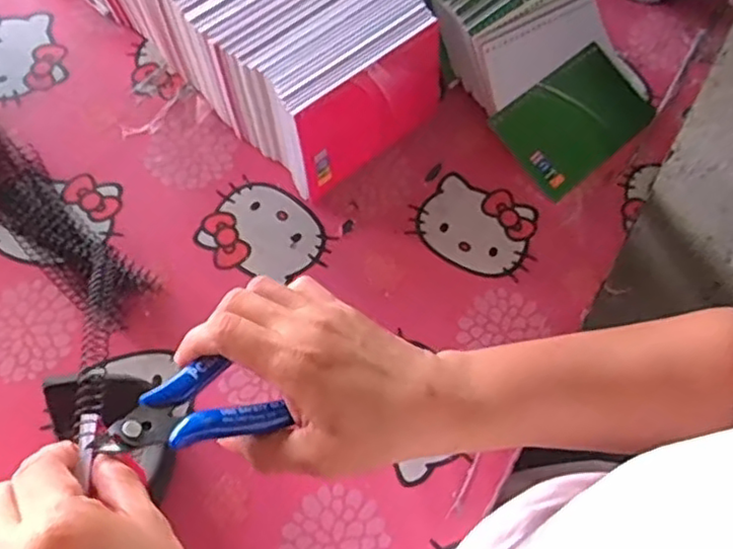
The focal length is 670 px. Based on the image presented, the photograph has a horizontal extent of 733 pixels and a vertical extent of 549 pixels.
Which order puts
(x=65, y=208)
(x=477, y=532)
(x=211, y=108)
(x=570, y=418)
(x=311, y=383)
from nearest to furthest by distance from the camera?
(x=311, y=383)
(x=570, y=418)
(x=477, y=532)
(x=65, y=208)
(x=211, y=108)

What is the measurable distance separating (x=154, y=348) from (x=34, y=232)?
0.11 metres

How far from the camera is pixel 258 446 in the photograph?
1.027 ft

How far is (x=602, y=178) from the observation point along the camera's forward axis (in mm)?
519

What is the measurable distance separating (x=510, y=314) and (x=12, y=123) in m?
0.38

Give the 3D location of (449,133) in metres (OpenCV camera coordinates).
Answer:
(0.063, -0.109, 0.521)

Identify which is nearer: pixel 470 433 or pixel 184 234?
pixel 470 433

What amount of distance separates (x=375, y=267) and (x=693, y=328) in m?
0.20

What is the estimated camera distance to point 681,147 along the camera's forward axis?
1.64 m

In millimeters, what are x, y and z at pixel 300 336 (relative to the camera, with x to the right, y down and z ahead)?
(-30, 29, 307)

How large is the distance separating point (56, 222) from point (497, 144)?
0.32 meters

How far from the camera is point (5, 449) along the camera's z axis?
38.3 cm

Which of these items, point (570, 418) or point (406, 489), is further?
point (406, 489)

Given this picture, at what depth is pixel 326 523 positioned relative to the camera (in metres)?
0.39

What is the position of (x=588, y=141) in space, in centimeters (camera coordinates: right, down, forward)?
(17.0, -10.3, 52.8)

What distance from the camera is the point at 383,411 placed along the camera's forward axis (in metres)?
0.31

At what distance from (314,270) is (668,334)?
8.61 inches

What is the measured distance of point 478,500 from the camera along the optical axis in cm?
40.6

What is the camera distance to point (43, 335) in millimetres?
414

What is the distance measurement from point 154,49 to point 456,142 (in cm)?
24.8

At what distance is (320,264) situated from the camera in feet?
1.51

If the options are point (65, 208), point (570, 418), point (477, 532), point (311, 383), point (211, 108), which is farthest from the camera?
point (211, 108)

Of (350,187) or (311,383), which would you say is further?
(350,187)
